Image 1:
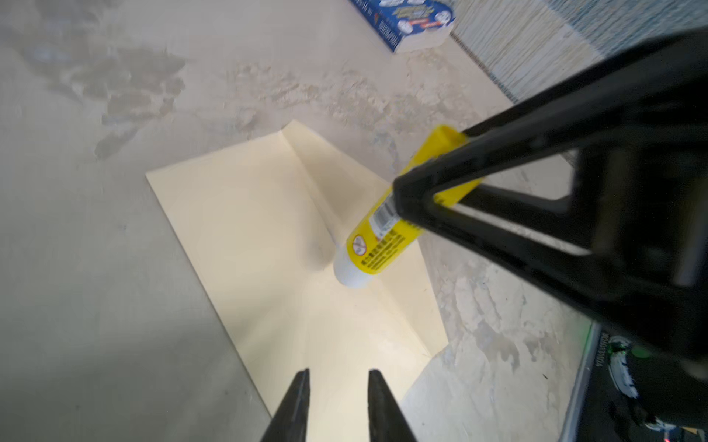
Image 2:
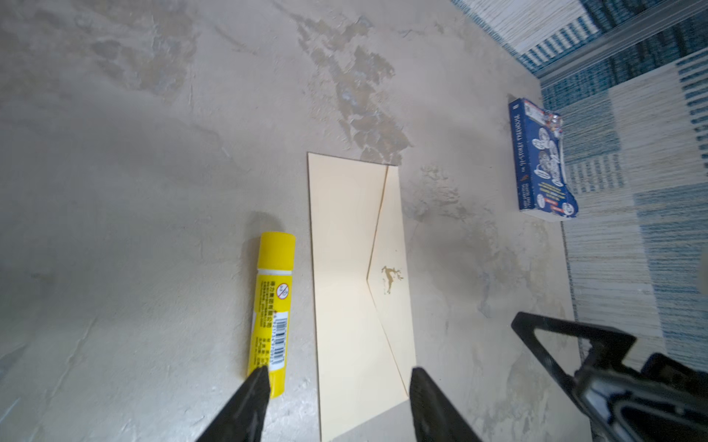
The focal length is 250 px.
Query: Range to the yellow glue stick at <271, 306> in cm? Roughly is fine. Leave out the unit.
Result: 17
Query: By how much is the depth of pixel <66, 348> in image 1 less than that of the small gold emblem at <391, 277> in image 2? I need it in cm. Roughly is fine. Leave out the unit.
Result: 13
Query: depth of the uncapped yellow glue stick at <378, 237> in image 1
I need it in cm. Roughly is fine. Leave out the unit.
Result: 11
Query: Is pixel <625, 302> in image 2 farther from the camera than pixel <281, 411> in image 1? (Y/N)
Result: Y.
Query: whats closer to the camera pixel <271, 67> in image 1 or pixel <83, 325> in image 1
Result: pixel <83, 325> in image 1
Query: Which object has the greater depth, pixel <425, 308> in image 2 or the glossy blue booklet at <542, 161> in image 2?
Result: glossy blue booklet at <542, 161> in image 2
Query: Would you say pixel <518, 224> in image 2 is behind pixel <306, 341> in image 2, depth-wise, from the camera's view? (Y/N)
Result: Y.
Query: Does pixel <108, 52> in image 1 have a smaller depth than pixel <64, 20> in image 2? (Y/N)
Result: N.
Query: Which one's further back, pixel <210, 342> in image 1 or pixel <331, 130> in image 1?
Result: pixel <331, 130> in image 1
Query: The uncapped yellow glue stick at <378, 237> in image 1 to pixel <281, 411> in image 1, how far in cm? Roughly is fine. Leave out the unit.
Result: 7
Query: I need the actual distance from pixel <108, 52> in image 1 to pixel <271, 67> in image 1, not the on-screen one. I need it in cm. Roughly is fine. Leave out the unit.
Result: 13
